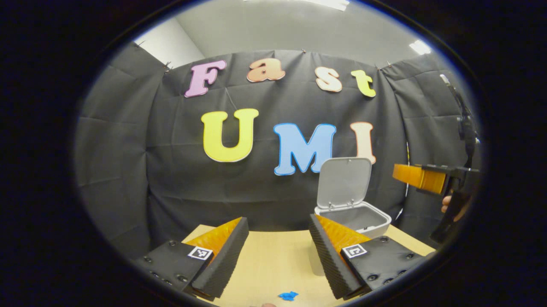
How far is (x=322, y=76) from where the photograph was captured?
0.690 m

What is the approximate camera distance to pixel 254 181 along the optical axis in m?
0.764

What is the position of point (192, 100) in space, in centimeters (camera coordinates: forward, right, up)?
(73.2, -55.1, 43.1)

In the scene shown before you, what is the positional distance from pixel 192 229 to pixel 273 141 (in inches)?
36.36

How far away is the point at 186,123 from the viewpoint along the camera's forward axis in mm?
732

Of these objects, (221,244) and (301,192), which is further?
(301,192)

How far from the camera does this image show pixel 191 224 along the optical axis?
0.736m

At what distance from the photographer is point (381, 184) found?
0.700 m

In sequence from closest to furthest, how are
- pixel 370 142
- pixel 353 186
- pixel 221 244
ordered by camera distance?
pixel 221 244
pixel 353 186
pixel 370 142

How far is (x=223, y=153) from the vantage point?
753 millimetres

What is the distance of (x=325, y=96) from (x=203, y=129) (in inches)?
30.95

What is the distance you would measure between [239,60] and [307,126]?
2.481ft

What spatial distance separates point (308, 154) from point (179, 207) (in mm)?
958

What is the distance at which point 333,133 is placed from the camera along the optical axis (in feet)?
2.498

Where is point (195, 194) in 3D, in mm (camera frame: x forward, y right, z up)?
(739, -507, -271)

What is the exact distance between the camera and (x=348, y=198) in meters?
0.453

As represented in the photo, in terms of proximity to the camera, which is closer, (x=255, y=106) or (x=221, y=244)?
(x=221, y=244)

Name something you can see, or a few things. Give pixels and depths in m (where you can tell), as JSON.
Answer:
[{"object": "table", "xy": [273, 256], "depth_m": 0.462}, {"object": "small blue scrap", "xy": [288, 295]}, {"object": "bin", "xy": [363, 218]}]
